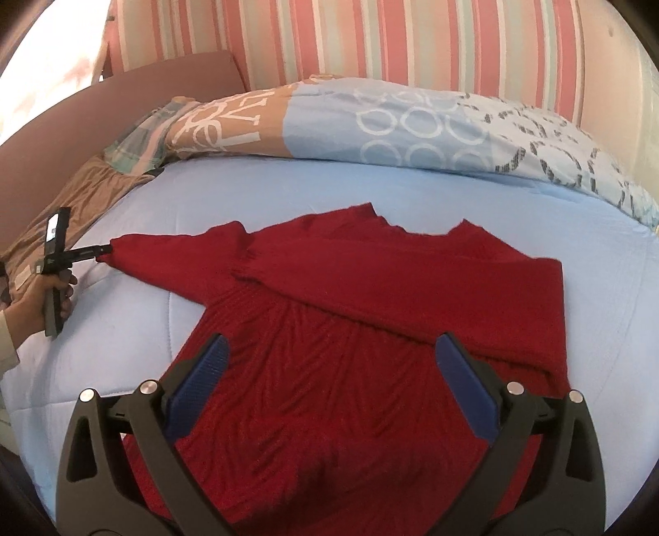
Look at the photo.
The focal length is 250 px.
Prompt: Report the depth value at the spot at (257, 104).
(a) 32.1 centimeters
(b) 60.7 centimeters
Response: b

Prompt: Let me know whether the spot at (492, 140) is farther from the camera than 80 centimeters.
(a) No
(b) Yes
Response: a

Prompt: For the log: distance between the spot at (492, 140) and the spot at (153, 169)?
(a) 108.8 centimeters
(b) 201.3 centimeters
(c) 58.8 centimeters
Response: a

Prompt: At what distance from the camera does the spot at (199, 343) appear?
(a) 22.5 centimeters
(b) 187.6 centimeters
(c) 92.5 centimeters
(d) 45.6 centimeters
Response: a

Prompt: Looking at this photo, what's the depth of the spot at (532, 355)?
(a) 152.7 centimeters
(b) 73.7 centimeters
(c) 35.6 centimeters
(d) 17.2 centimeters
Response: d

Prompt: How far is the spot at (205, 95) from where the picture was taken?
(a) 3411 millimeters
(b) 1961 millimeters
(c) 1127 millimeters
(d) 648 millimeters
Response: c

